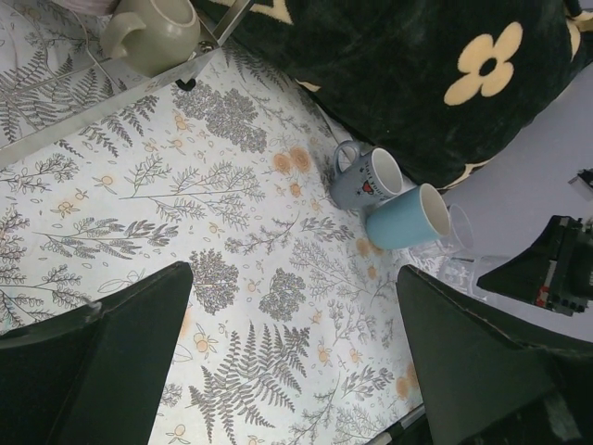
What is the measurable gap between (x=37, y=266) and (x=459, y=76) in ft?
1.663

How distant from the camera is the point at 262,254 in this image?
403mm

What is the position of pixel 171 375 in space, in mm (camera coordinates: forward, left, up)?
(295, 104, -121)

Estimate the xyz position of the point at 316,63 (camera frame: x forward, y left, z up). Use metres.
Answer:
(0.441, -0.022, 0.202)

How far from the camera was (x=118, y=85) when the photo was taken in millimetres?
346

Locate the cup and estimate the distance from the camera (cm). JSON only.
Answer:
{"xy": [153, 32], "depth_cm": 27.5}

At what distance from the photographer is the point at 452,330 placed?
0.095 metres

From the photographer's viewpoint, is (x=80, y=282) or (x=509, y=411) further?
(x=80, y=282)

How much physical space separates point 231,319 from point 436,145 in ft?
1.366

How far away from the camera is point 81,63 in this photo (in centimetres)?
32.7

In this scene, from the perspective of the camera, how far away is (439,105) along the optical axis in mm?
498

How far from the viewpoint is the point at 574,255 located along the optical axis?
35.9cm

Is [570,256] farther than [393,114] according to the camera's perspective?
No

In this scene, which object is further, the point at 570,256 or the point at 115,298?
the point at 570,256

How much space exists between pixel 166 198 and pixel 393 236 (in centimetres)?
32.9

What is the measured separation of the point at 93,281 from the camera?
276 millimetres

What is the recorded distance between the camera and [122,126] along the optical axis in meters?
0.335

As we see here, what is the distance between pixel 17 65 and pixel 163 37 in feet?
0.406
